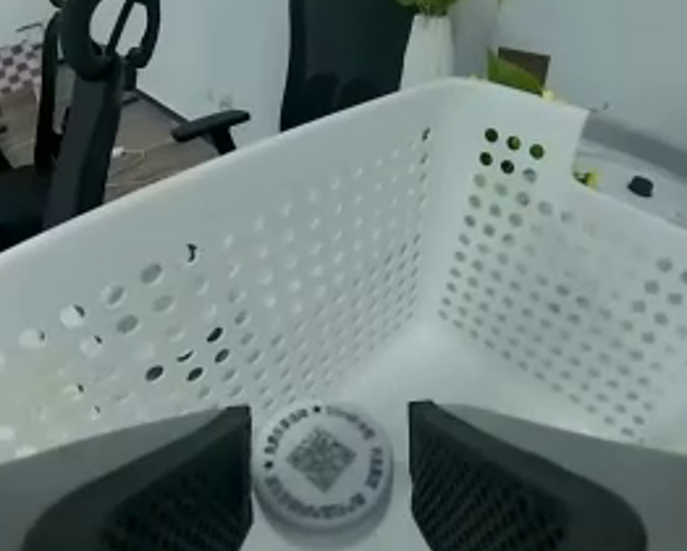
[request] Which is closer: point (132,132), point (313,98)? Reply in plain English.
[reply] Between point (132,132) and point (313,98), the one closer to the camera is point (313,98).
[request] camera to point (512,373) distance pls
Reply in plain English.
[reply] The range from the camera to point (512,373) is 29.6 cm.
[request] Say which is nearer to the lens: point (439,300) or point (504,261). Reply in plain English.
[reply] Between point (439,300) and point (504,261), the lens is nearest to point (504,261).
[request] nearer the camera? point (596,48) or point (551,261)
Reply in plain English.
[reply] Between point (596,48) and point (551,261), the one more in the foreground is point (551,261).
[request] Point (512,373) and point (439,300): distance? Reply in plain English.
[reply] The distance of point (512,373) from point (439,300) is about 8.1 cm.
